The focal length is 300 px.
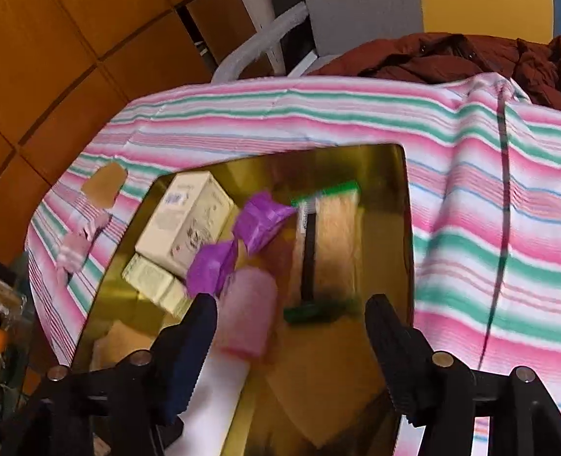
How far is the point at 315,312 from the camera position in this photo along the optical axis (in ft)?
0.694

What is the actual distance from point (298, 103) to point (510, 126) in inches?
10.88

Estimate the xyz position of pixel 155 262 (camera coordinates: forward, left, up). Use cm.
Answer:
(27.9, 12.3, -3.5)

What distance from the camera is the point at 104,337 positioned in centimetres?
25.7

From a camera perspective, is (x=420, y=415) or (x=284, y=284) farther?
(x=284, y=284)

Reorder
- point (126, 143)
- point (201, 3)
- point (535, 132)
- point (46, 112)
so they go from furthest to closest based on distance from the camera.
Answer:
1. point (201, 3)
2. point (46, 112)
3. point (126, 143)
4. point (535, 132)

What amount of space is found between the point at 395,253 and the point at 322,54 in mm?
917

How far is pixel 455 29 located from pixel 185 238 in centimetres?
84.0

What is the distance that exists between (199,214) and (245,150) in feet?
0.448

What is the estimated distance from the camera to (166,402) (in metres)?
0.064

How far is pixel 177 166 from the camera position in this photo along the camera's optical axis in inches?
17.11

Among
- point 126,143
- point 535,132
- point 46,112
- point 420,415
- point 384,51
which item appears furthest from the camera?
point 46,112

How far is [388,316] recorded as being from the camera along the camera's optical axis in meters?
0.097

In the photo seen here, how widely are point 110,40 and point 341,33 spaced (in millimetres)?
782

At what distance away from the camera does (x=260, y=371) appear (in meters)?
0.206

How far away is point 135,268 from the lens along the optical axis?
0.287 meters

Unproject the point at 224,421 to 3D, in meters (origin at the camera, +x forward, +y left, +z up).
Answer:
(0.174, 0.039, -0.133)

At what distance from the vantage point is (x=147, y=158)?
49.5 cm

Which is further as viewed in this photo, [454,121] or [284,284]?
[454,121]

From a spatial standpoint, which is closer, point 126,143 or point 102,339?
point 102,339

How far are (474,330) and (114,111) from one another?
110.0 cm

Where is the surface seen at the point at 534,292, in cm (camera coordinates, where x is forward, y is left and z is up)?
(16.3, -19.1, -5.0)

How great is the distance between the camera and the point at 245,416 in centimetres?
19.7
